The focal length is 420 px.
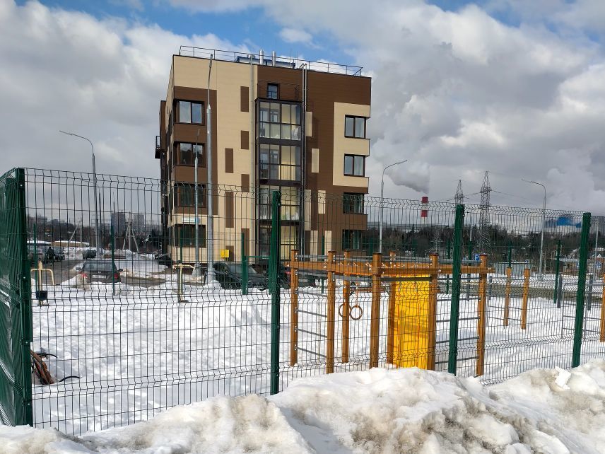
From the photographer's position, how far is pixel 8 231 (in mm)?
4156

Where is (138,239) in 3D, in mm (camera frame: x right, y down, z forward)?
(-1805, 136, 4849)

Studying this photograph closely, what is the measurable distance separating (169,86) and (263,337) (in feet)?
88.2

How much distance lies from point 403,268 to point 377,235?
677mm

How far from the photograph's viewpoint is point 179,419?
3581 mm

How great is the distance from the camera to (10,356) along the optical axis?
14.1 ft

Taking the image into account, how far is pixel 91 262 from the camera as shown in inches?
191

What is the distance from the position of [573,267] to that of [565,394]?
3.11 m

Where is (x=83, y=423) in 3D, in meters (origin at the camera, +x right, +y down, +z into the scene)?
(-2.49, 2.25, 5.03)

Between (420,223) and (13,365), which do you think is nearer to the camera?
(13,365)

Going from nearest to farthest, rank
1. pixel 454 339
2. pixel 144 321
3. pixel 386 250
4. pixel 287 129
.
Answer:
1. pixel 454 339
2. pixel 386 250
3. pixel 144 321
4. pixel 287 129

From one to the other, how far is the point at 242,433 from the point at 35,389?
3.70 meters

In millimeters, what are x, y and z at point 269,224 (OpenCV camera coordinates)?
(-430, -35, 5707)

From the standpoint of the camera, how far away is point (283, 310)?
395 inches

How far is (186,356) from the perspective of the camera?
796 cm

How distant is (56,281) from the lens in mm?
8087

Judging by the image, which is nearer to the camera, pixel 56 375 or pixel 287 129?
pixel 56 375

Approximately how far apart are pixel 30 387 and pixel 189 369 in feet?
11.6

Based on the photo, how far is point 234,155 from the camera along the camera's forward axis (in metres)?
29.5

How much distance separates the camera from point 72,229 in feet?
14.7

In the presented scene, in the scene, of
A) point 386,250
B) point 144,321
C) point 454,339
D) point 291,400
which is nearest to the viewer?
point 291,400

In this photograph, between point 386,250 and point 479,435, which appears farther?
point 386,250

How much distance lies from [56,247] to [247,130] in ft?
84.7
